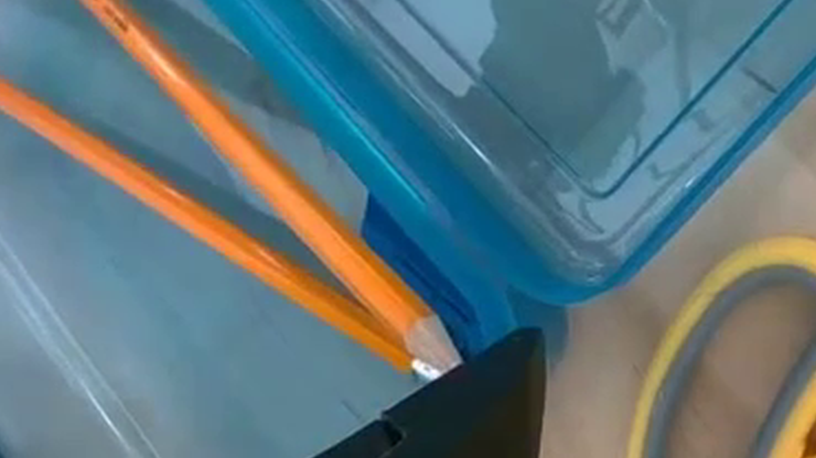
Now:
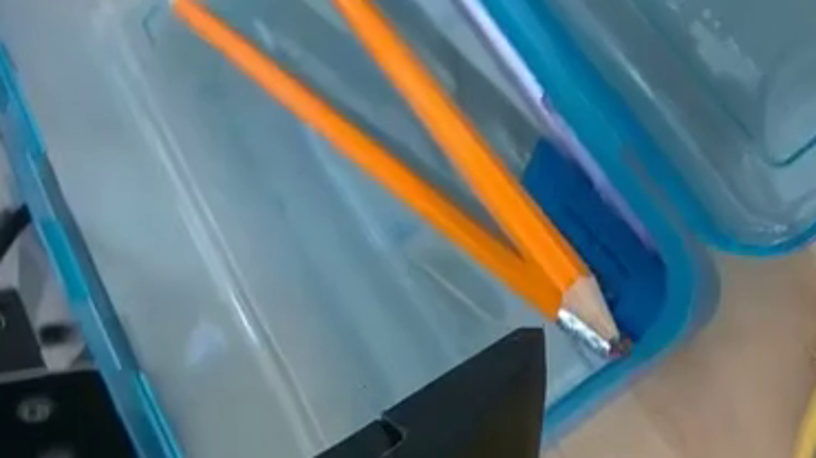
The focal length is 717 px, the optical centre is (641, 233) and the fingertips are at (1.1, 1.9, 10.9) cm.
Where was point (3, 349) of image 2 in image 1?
out of view
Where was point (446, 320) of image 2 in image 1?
[289, 370]
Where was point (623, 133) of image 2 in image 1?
[444, 184]
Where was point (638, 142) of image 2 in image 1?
[460, 190]
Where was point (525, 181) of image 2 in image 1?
[363, 235]
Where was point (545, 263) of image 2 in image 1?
[383, 307]
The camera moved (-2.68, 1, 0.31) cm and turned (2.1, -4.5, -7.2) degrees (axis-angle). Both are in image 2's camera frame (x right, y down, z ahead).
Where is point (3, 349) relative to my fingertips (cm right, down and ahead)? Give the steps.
Same point in image 1: out of view, so can't triangulate
Estimated depth: about 22.4 cm
Right of the camera: about -20.2 cm
Down from the camera: about 3.7 cm
Offset = (right, down, depth) - fingertips = (-20.2, 3.7, 22.4) - (1.1, 1.9, 10.9) = (-21.3, 1.8, 11.5) cm
Between the fingers? no
